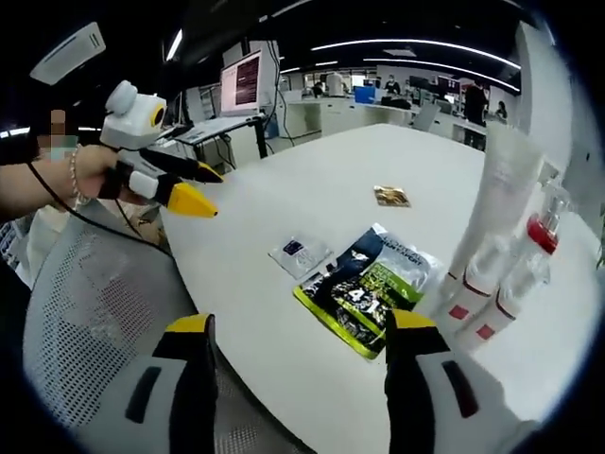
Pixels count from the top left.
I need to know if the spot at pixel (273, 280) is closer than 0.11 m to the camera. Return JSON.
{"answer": false}
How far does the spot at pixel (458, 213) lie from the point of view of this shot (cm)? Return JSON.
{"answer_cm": 29.3}
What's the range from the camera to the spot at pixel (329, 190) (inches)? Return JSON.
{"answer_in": 15.5}
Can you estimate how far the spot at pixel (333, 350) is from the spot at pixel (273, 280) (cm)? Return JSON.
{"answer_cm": 11.0}
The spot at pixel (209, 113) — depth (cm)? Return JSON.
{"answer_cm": 413.9}
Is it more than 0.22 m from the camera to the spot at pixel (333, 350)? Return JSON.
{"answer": false}
